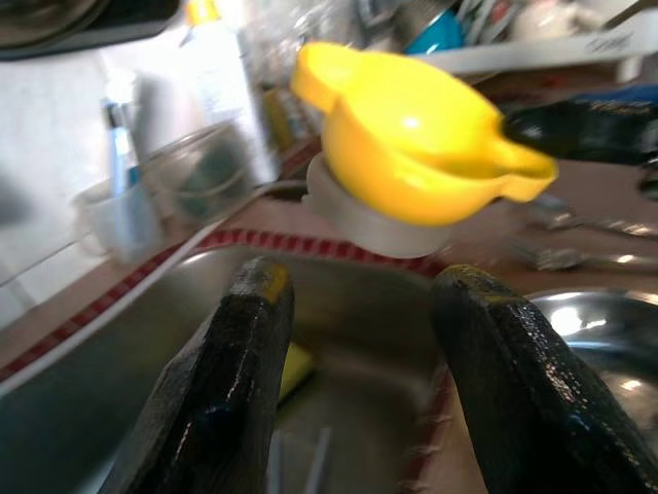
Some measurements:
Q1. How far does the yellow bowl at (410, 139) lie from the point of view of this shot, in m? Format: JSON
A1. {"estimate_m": 0.287}

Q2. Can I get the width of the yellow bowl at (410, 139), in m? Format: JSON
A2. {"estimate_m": 0.140}

